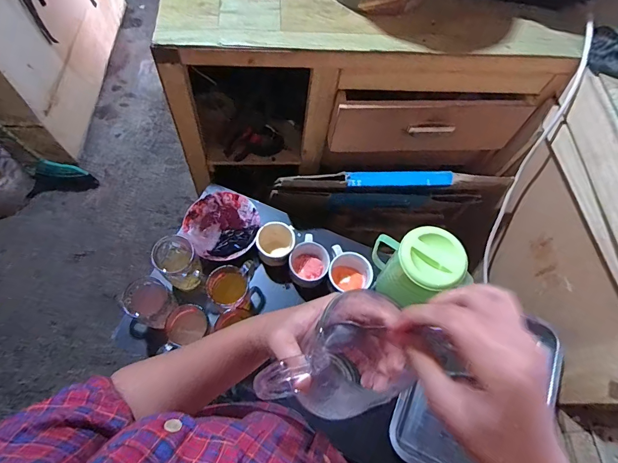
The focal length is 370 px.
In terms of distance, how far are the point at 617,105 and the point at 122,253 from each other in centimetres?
167.8

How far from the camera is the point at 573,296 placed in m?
0.761

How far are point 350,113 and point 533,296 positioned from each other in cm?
58.6

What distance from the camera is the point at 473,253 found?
1.164m

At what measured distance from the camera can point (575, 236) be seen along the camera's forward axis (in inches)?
29.59

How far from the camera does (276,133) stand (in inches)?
37.31

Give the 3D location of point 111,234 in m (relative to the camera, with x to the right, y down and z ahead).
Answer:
(-0.886, 0.012, 1.618)

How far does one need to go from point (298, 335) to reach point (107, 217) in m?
1.618

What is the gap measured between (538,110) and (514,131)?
0.063 metres

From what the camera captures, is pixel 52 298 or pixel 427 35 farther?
pixel 52 298

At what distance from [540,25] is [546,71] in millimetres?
100

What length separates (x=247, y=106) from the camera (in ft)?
3.055

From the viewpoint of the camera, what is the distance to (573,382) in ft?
2.446

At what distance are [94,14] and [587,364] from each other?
94.44 inches

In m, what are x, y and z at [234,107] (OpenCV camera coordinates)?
(-0.189, -0.313, 0.927)

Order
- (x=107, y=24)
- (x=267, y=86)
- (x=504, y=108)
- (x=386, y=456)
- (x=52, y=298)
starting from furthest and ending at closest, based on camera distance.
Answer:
(x=107, y=24), (x=52, y=298), (x=267, y=86), (x=504, y=108), (x=386, y=456)

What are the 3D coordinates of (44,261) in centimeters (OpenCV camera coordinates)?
(-115.5, 13.1, 156.6)

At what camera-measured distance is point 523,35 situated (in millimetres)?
722

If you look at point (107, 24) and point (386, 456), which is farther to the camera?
point (107, 24)

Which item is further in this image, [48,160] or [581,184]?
[48,160]

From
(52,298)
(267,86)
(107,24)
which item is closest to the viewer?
(267,86)

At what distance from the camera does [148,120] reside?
1.901 metres

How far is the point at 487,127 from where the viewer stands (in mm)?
844
